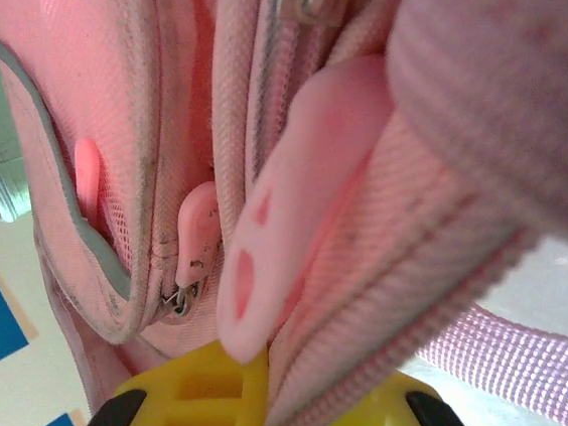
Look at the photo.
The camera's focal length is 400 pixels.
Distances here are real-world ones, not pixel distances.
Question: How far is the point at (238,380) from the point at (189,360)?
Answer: 1.0 centimeters

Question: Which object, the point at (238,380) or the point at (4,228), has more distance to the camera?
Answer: The point at (4,228)

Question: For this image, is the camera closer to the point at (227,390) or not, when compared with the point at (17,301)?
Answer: Yes

